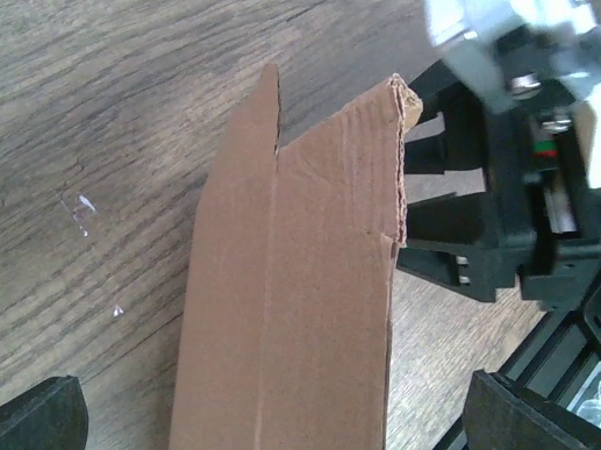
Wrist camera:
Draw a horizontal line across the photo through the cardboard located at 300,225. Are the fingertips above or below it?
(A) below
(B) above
(A)
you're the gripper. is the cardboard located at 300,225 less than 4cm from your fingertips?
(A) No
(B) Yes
(A)
